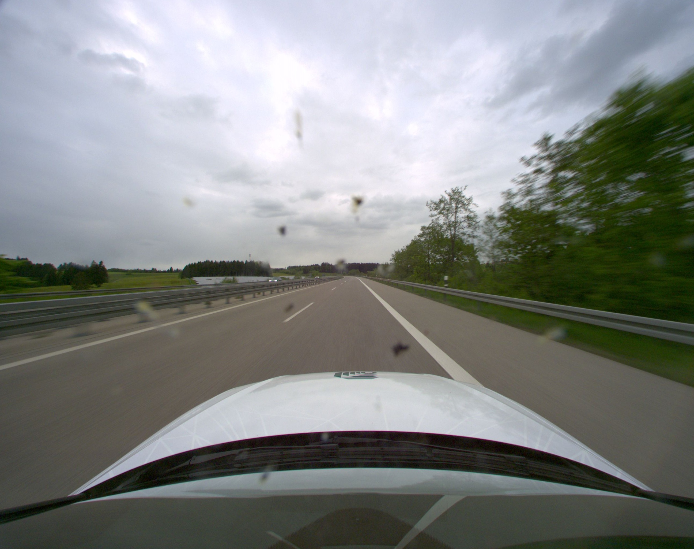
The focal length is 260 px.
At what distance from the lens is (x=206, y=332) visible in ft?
23.4

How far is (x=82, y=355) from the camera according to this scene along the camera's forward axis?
5069 mm

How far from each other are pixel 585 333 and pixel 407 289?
19178 mm

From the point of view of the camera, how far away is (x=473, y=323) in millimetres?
7986

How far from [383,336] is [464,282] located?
1811cm

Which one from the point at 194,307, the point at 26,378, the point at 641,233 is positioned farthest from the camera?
the point at 194,307

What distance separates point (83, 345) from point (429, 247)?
32.7m

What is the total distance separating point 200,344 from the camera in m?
5.91

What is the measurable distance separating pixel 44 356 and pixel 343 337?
5.96 metres

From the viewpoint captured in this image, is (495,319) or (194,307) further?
(194,307)

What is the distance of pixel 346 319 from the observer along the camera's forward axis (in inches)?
353

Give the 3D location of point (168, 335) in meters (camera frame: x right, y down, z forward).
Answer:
(-4.81, 1.61, 6.82)

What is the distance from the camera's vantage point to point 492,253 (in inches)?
750

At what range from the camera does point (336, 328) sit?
7440mm

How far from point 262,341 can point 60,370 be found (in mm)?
3243

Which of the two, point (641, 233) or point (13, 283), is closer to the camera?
point (641, 233)

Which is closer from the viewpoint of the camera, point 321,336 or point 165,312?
point 321,336

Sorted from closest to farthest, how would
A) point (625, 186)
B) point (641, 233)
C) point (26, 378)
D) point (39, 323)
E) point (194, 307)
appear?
point (26, 378) < point (39, 323) < point (625, 186) < point (641, 233) < point (194, 307)

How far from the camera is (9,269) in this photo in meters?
23.3

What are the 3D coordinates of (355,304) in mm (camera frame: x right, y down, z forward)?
(189, 1606, 13448)

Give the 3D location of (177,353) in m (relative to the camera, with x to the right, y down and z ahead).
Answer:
(-3.48, 1.58, 5.19)

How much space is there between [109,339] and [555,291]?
62.3 feet

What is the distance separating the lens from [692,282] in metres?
6.26
